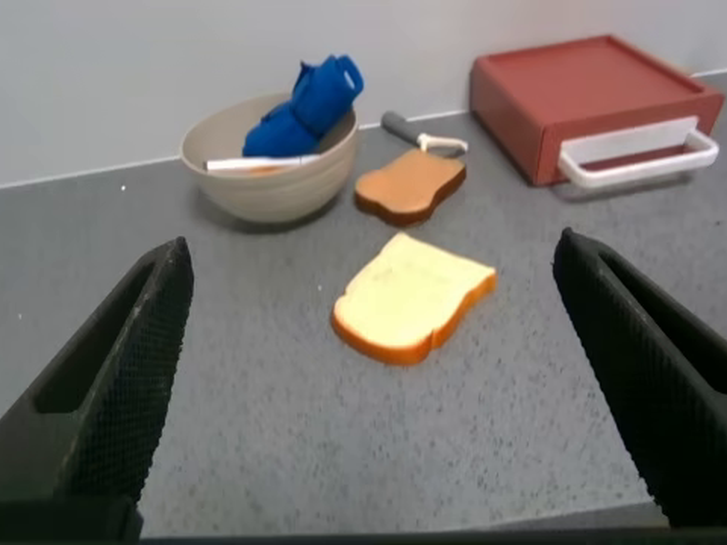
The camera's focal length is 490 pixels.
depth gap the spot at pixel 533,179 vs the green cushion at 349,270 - not found
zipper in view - no
